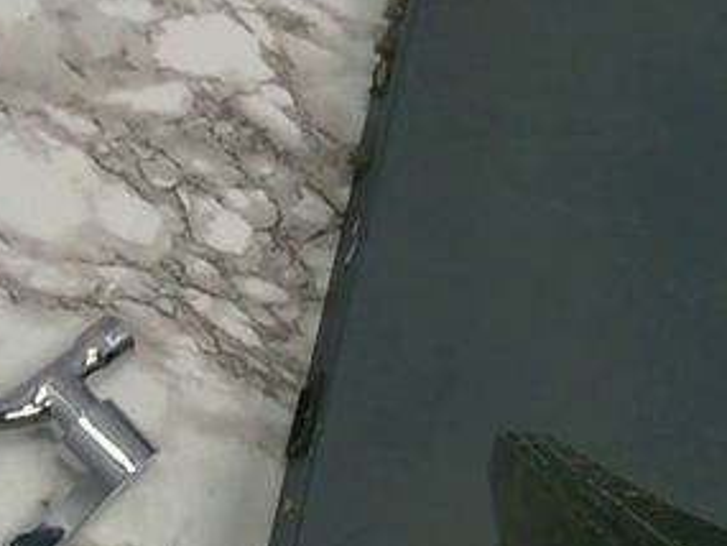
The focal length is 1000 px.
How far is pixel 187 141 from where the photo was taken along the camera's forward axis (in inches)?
18.06

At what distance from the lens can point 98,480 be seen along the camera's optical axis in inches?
14.18

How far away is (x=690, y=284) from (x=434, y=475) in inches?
6.79

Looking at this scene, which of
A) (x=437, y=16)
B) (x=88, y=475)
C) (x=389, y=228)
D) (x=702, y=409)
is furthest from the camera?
(x=437, y=16)

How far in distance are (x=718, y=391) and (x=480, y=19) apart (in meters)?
0.207

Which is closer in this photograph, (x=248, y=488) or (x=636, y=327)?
(x=248, y=488)

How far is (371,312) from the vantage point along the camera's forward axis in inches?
16.05

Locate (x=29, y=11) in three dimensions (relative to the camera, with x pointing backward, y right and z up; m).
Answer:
(-0.453, -0.154, 0.121)

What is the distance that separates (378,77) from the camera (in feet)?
1.602

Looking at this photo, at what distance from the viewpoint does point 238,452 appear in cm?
40.8

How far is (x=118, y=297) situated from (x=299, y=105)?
14.0cm

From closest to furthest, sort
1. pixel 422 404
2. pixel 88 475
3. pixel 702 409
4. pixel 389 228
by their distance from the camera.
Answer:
pixel 88 475, pixel 422 404, pixel 389 228, pixel 702 409

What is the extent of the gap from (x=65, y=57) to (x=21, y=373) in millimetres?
154

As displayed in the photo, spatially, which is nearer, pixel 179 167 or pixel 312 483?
pixel 312 483

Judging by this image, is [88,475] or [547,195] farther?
[547,195]

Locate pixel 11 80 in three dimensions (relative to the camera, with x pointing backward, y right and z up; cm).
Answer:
(-43.5, -15.7, 8.6)

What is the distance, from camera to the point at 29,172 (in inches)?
16.59

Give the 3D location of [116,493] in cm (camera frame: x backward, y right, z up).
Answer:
(-36.8, -9.4, -8.4)

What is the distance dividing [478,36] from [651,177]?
0.108m

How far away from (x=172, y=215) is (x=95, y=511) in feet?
0.458

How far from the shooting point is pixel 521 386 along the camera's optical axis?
1.387 feet

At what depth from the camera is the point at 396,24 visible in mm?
502

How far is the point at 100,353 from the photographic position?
0.384 meters
